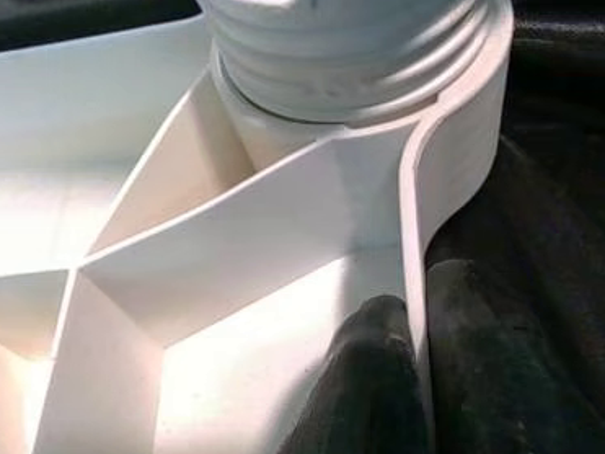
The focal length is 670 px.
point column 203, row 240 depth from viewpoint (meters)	0.126
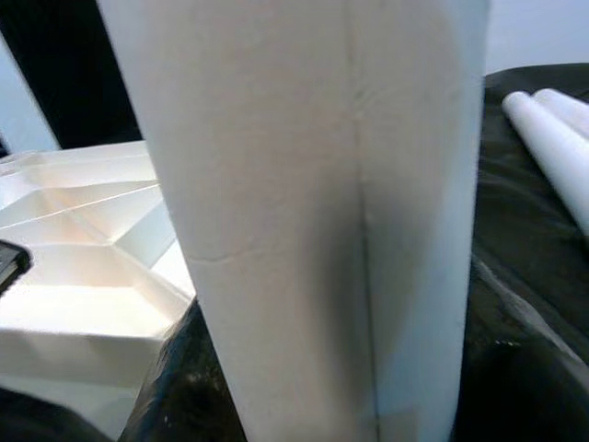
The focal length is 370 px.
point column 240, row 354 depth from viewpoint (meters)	0.057
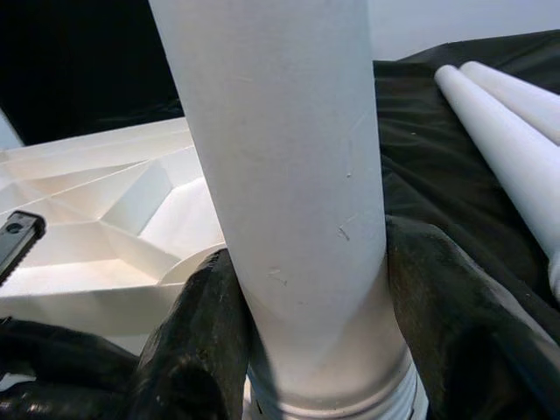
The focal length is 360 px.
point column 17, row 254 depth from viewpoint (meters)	0.106
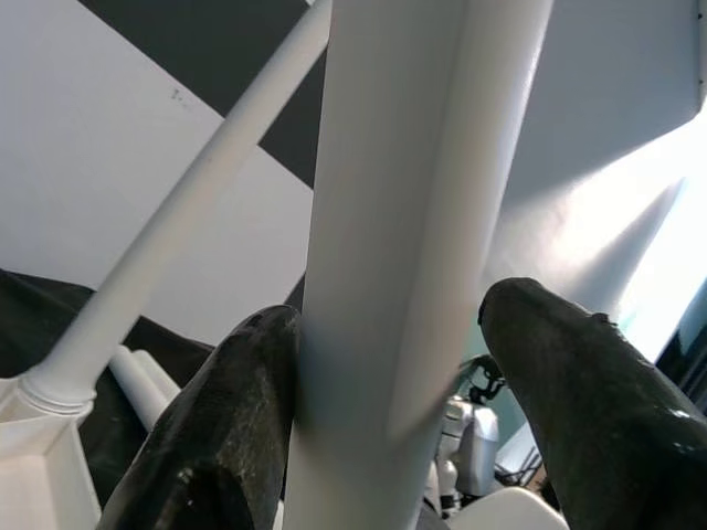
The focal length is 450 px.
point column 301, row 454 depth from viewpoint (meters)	0.092
